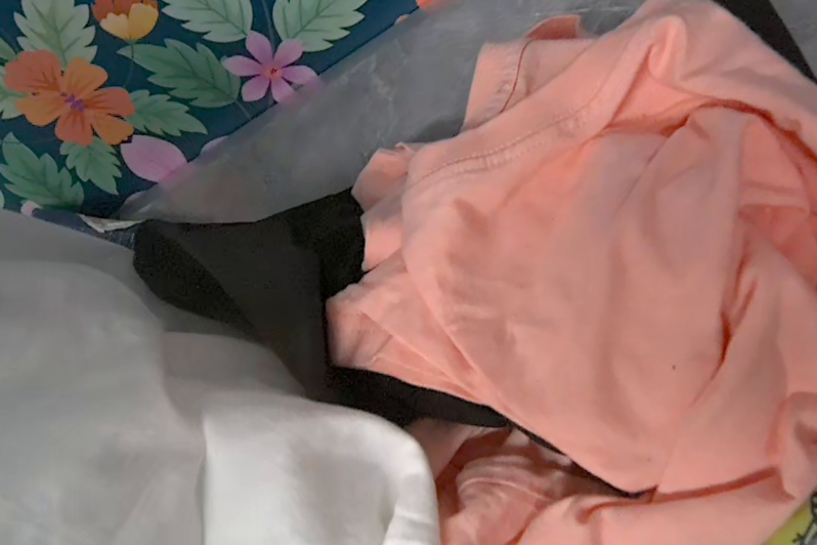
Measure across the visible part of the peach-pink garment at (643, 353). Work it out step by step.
Actual span ≈ 17.0 cm
Edge pixels: (439, 142), (793, 508)
Apparent span = sqrt((793 - 439)^2 + (508 - 142)^2) = 509 px
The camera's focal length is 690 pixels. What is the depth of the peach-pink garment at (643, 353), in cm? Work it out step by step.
Depth = focal length * actual span / apparent span = 690 * 17.0 / 509 = 23.0 cm
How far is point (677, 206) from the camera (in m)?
0.223
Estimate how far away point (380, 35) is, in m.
0.497
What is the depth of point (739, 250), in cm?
21.8
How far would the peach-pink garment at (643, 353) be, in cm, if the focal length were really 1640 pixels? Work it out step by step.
Depth = focal length * actual span / apparent span = 1640 * 17.0 / 509 = 54.8 cm
